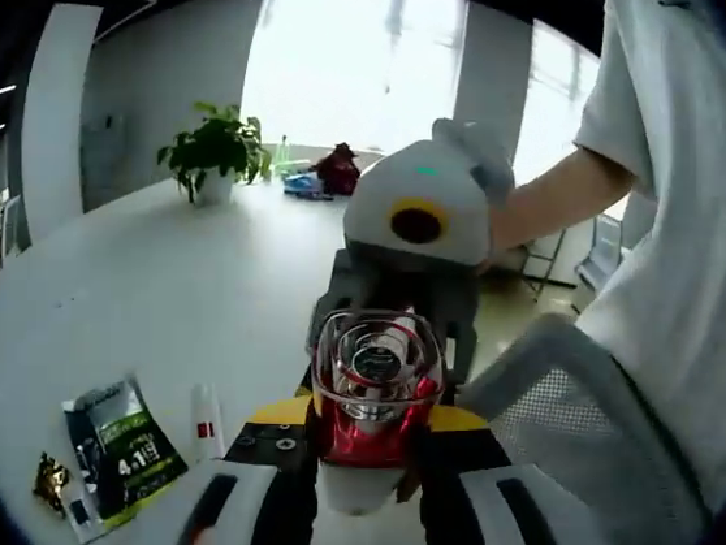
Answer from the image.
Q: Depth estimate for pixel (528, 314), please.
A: About 197 cm
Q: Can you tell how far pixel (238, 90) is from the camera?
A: About 184 cm
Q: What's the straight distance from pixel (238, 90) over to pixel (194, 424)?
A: About 257 cm
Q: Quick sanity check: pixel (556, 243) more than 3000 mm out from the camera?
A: Nope
